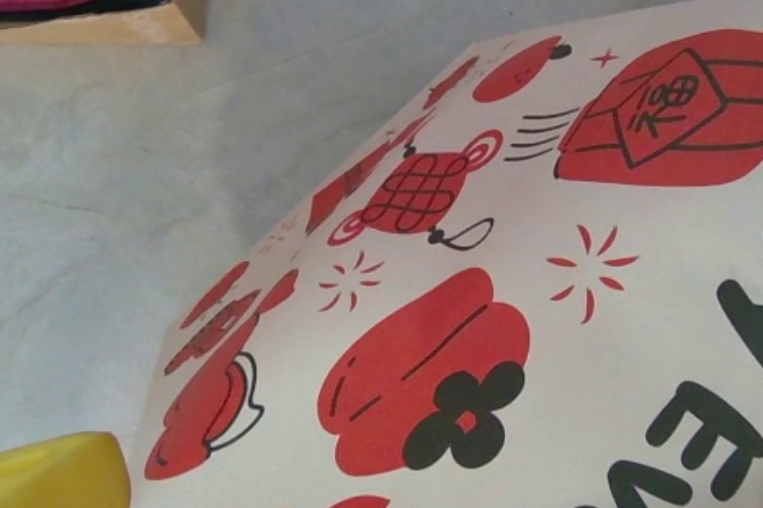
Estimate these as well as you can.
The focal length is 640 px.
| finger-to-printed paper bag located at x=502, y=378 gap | 0.04 m. |
